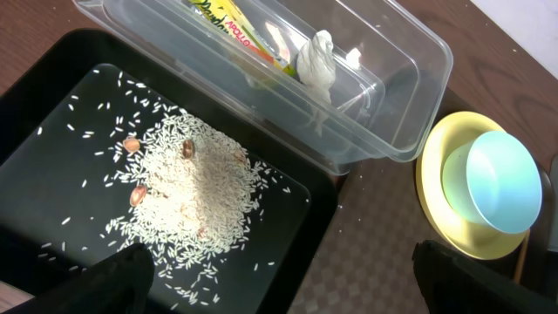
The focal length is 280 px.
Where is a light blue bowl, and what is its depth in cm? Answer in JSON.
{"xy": [491, 179], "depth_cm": 37.3}
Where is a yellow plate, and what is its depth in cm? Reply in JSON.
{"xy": [486, 244], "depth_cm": 35.8}
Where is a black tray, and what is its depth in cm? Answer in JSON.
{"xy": [41, 178], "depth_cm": 23.7}
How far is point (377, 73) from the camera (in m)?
0.35
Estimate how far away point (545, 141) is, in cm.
45.4
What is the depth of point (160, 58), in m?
0.28
